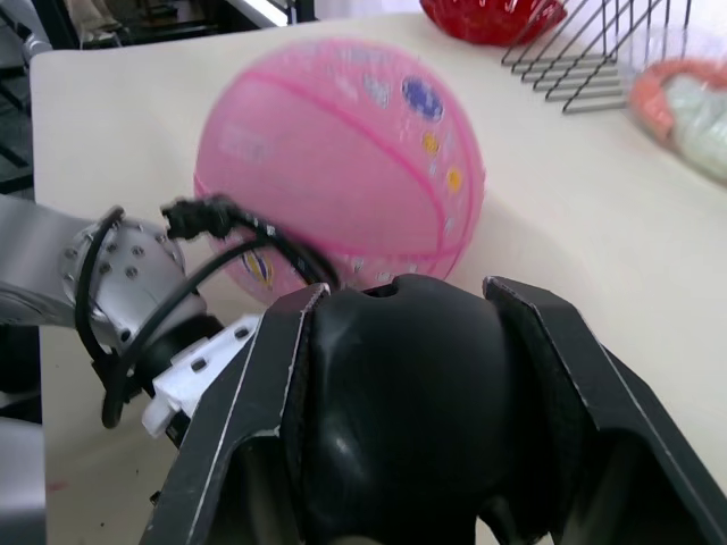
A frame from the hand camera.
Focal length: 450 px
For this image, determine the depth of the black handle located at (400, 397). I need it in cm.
6.3 cm
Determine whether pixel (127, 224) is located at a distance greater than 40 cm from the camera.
nope
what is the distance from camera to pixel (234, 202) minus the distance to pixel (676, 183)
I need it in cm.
-21.8 cm
